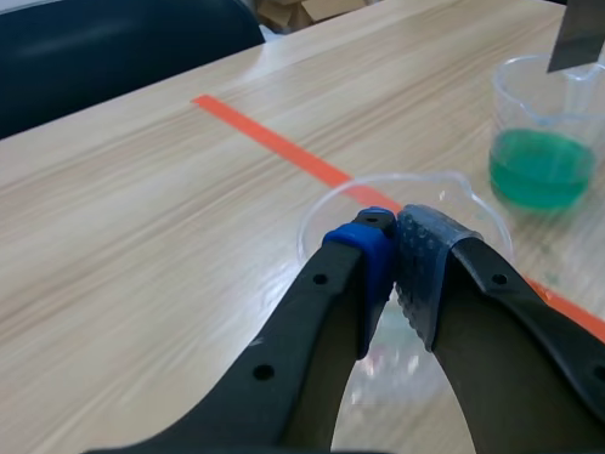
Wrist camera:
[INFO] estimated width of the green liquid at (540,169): 7.1 centimeters
